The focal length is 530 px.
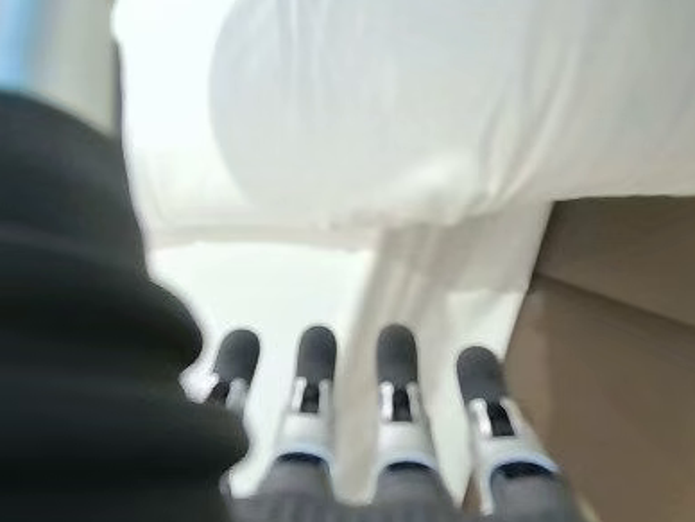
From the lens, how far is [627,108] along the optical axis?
0.915 ft

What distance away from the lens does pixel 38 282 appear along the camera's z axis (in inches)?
2.07

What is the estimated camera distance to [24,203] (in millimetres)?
58

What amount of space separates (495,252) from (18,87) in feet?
1.322

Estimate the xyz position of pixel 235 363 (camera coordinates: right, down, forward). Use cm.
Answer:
(-2.6, 2.4, 12.0)

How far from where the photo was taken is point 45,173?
0.197 feet

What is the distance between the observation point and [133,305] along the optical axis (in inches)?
2.40

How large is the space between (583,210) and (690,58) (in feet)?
0.521

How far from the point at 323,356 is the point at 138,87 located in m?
0.310

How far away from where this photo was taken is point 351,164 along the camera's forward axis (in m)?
0.314

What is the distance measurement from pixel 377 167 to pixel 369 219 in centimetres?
5.4

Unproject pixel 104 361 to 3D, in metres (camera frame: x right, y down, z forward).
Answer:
(-0.028, 0.011, 0.058)

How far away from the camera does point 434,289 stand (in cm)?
42.9

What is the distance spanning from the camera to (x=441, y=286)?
43.2 cm

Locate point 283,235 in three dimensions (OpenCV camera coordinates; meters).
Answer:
(-0.049, -0.018, 0.393)

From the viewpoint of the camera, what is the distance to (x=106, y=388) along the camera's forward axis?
5.6 cm

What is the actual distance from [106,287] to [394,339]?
0.324ft

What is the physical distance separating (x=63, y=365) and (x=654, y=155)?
32.0cm
